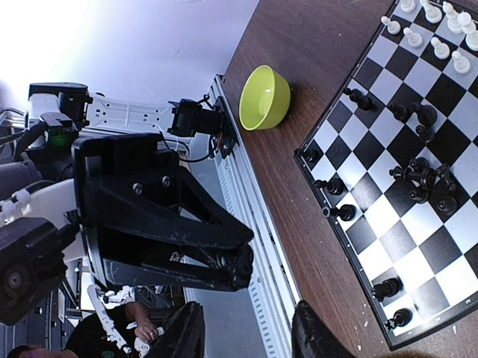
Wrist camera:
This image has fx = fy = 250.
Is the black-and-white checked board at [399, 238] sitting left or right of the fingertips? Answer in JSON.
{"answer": "right"}
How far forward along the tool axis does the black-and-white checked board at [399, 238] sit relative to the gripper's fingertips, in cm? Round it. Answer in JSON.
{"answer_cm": 10}
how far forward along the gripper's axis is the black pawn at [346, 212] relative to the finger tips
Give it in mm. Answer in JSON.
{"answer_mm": 154}
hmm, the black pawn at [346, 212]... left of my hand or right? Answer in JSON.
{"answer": "right"}
